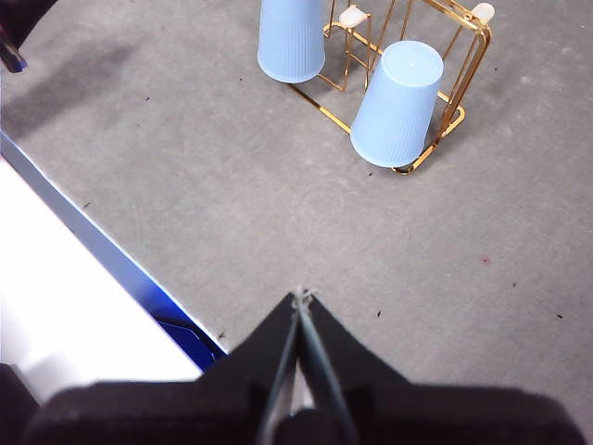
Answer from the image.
Of point x=260, y=288 and point x=169, y=102, which one is farther from the camera?
[A] point x=169, y=102
[B] point x=260, y=288
Answer: [A]
Compute the depth of point x=489, y=406 in camera coordinates.
[A] 4.5 in
[B] 2.2 in
Answer: [B]
Is point x=266, y=258 nearer the camera than point x=64, y=101, or is it the reverse?
[A] point x=266, y=258
[B] point x=64, y=101
Answer: [A]
Depth order question: does point x=435, y=377 come after point x=500, y=73 going away from the camera?
[A] Yes
[B] No
Answer: [B]
